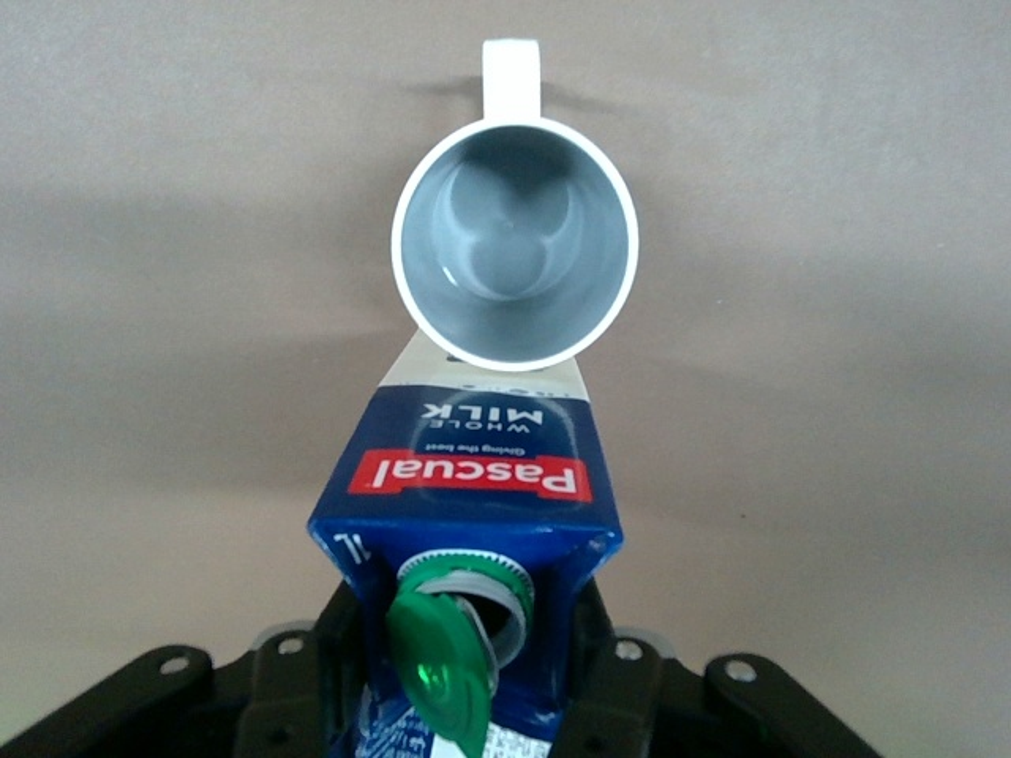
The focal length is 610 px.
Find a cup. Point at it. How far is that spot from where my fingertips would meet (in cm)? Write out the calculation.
Where the fingertips would meet: at (472, 617), depth ≈ 16.4 cm
Cup: at (517, 228), depth ≈ 28.3 cm
Ahead = object depth - fingertip depth = 28.3 - 16.4 = 11.9 cm
Right of the fingertips ≈ 1.4 cm
Down from the fingertips ≈ -13.5 cm
Distance = √(ahead² + right² + down²) = √(11.9² + 1.4² + (-13.5)²) = 18.1 cm
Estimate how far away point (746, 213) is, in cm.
28.1
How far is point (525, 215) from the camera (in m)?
0.281
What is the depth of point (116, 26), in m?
0.253
